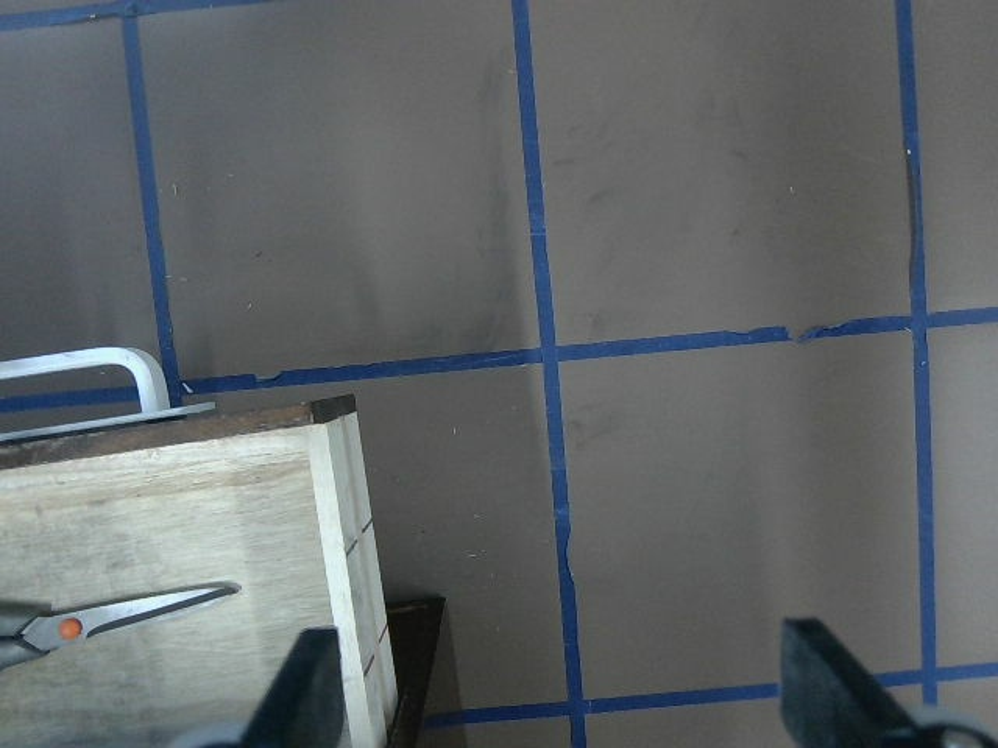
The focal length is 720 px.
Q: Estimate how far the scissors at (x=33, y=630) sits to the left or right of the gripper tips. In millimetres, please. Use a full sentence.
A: Taken left-right from the claw, the scissors at (x=33, y=630) is located 239 mm to the left.
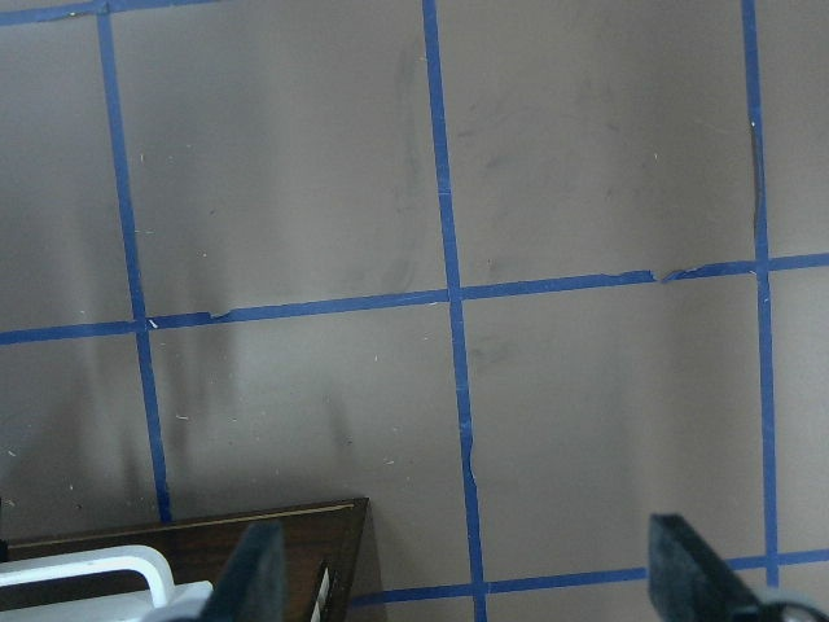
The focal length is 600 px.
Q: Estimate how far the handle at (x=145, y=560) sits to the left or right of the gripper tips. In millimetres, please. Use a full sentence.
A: Taken left-right from the claw, the handle at (x=145, y=560) is located 172 mm to the left.
